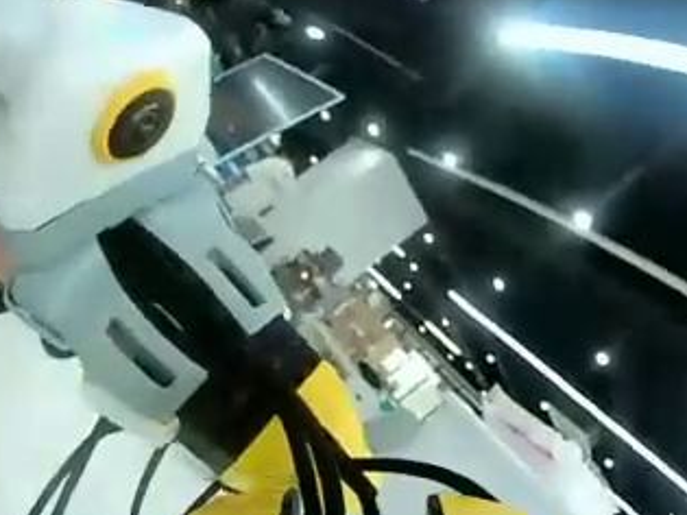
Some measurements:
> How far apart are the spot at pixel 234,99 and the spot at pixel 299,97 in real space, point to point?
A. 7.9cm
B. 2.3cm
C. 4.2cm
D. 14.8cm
D
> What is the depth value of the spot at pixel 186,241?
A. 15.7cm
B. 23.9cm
A
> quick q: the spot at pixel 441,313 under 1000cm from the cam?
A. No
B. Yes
B
